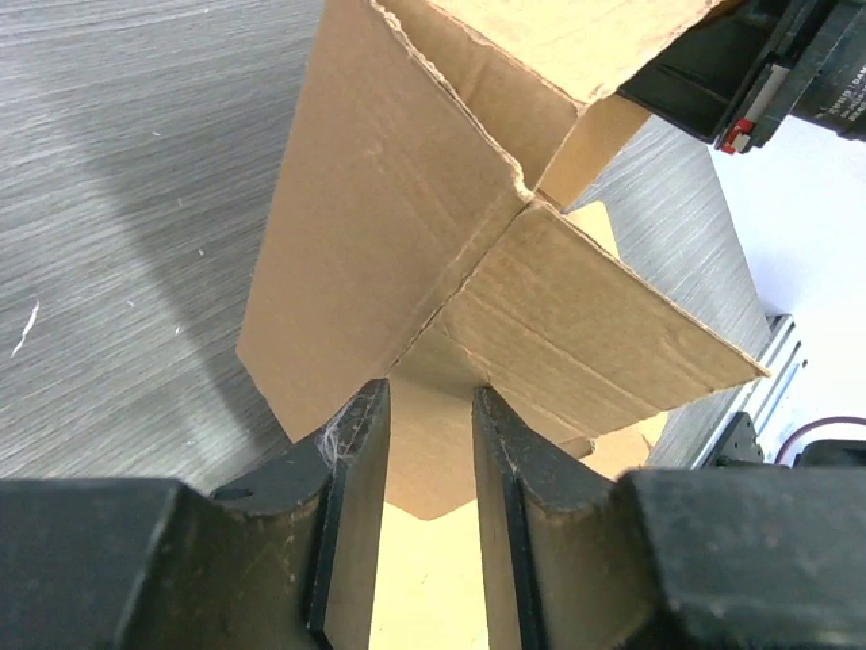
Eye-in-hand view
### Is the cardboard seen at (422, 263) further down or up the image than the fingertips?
In the image, the cardboard seen at (422, 263) appears further up.

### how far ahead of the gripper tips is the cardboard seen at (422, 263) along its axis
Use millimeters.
About 10mm, forward only.

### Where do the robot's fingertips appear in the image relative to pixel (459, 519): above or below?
The robot's fingertips appear above pixel (459, 519) in the image.

